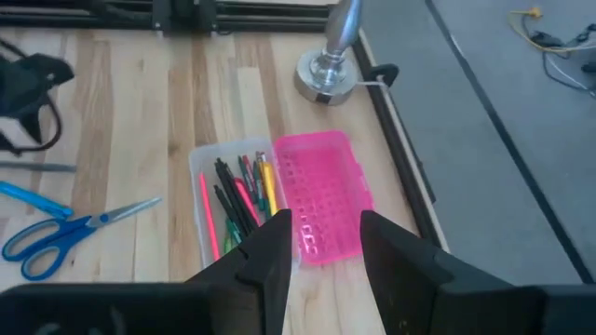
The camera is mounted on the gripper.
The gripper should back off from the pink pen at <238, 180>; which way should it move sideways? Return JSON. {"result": "right"}
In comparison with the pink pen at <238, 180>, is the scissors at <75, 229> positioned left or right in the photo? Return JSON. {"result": "left"}
